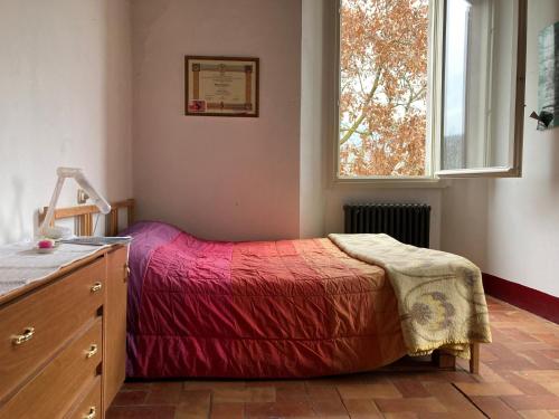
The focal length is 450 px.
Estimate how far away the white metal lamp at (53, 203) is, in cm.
166.3
